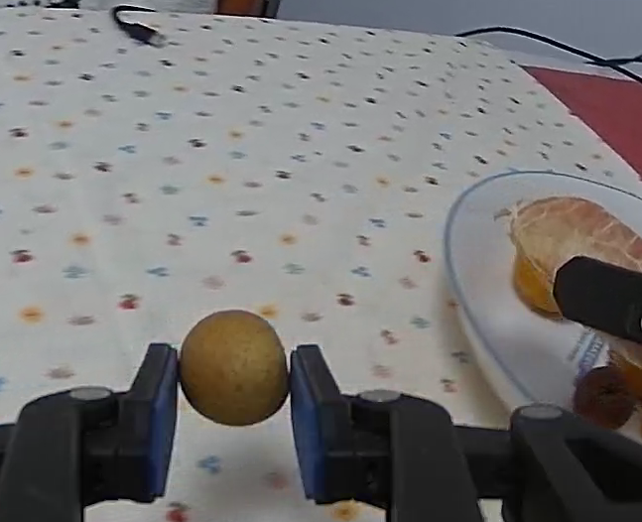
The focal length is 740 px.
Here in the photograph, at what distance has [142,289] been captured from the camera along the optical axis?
26.7 centimetres

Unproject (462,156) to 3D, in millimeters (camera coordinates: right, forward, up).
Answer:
(85, 429, 61)

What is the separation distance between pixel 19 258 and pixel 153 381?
6.17 inches

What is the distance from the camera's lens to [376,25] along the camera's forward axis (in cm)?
151.8

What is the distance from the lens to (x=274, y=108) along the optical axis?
40.8 centimetres

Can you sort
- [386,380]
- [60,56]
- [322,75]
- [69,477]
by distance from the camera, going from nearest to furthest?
[69,477] → [386,380] → [60,56] → [322,75]

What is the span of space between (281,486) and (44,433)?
0.14m

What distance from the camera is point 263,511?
0.21 m

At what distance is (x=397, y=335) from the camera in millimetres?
290

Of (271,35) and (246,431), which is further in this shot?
(271,35)

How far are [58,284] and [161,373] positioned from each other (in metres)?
0.14

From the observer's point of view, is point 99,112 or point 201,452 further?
point 99,112

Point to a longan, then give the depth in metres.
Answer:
(233, 366), 0.146 metres

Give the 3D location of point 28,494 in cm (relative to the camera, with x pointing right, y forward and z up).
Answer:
(-3.2, 7.5, -2.7)

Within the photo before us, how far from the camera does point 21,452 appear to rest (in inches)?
3.31

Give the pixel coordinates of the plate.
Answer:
[484, 320]

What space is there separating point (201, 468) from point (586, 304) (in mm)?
121

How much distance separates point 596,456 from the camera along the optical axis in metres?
0.09

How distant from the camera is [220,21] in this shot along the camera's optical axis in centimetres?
48.5
